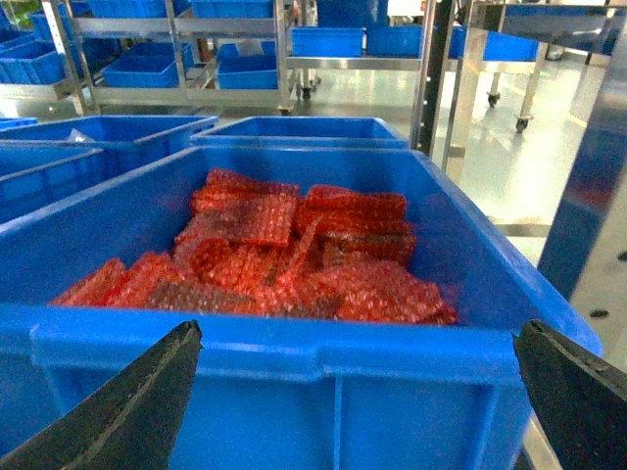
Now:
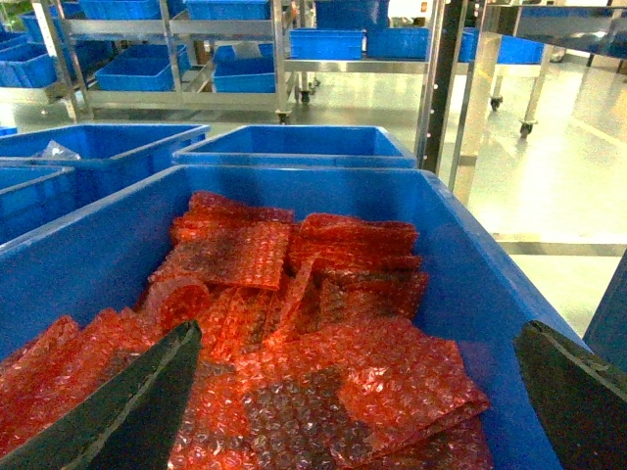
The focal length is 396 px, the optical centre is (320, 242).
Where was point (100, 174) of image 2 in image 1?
[124, 155]
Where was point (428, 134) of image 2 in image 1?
[422, 123]
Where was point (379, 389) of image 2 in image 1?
[370, 305]
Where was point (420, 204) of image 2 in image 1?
[411, 179]
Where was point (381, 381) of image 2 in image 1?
[372, 299]
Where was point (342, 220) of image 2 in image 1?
[342, 191]
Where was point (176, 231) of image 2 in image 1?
[196, 202]
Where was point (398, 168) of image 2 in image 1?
[392, 149]
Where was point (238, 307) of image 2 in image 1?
[254, 259]
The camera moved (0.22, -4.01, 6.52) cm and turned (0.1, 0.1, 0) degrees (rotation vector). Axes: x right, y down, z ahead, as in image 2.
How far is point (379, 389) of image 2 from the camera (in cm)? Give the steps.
Same point in image 1: (370, 305)
Lens distortion: small
With the camera's turn undone = (370, 305) rotated by (-0.1, -0.1, 0) degrees = (369, 306)
Shift in y = 306 - 389 = -83 px
Pixels from centre = 306 - 242 = 64 px
Depth = (focal length * move down - pixels from centre * move ahead) / shift = (396 * (-4.01) - 64 * 6.52) / (-83) = (-1587.96 - 417.28) / (-83) = -2005.24 / (-83) = 24.2 cm
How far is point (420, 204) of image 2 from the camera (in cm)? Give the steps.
Same point in image 1: (411, 179)
Lens distortion: small
With the camera's turn undone = (411, 179) rotated by (-0.1, -0.1, 0) degrees = (410, 180)
Shift in y = 180 - 204 = -24 px
Pixels from centre = 180 - 242 = -62 px
Depth = (focal length * move down - pixels from centre * move ahead) / shift = (396 * (-4.01) - (-62) * 6.52) / (-24) = (-1587.96 - (-404.24)) / (-24) = -1183.72 / (-24) = 49.3 cm
